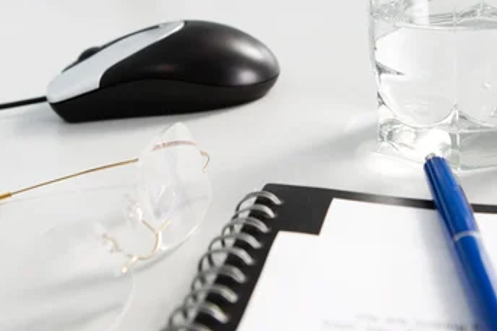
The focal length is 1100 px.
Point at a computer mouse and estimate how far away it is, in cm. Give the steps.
Position in the image: (165, 72)
Edge pixels: (46, 93), (275, 58)
Apparent span = √((275 - 46)² + (93 - 58)²) = 232 px
Actual span ≈ 11.3 cm
Depth = focal length × actual span / apparent span = 1100 × 11.3 / 232 = 53.6 cm
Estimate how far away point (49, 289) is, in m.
0.438
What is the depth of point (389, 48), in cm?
49.9
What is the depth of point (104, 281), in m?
0.440
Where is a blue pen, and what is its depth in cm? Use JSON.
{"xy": [491, 307], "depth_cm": 40.1}
